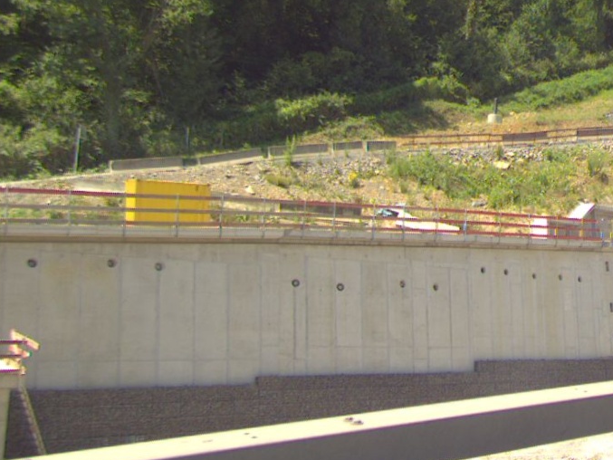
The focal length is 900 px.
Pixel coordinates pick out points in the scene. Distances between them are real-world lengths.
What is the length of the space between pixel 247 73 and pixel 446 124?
18.6 meters

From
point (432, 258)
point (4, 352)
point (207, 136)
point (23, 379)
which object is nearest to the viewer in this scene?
point (23, 379)

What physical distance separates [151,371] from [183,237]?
15.7 feet

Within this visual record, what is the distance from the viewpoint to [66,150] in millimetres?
58864

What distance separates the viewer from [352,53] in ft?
250

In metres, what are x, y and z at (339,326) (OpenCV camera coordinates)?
(1.42, 3.79, 37.39)

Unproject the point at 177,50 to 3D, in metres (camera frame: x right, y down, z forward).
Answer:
(-8.66, -12.18, 67.07)

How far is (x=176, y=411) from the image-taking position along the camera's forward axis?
33.2 meters

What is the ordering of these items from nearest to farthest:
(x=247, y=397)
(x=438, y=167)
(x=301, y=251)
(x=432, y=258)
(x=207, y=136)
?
(x=247, y=397)
(x=301, y=251)
(x=432, y=258)
(x=438, y=167)
(x=207, y=136)

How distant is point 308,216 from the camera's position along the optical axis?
146 feet

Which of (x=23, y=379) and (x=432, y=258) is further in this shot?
(x=432, y=258)

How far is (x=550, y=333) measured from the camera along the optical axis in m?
43.5

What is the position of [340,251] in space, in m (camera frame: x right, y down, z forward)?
(1.47, 0.86, 37.94)

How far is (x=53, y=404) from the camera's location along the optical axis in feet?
103

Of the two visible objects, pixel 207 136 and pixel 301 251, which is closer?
pixel 301 251

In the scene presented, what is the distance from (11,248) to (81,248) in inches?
82.8

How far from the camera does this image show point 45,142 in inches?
2297

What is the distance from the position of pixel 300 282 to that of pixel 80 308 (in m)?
8.34

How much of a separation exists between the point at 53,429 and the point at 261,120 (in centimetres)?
3942

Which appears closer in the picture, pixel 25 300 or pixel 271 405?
pixel 25 300

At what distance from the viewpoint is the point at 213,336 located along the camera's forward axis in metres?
34.6

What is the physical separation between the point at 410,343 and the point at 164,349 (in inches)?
425

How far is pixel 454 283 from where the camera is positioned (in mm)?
40747
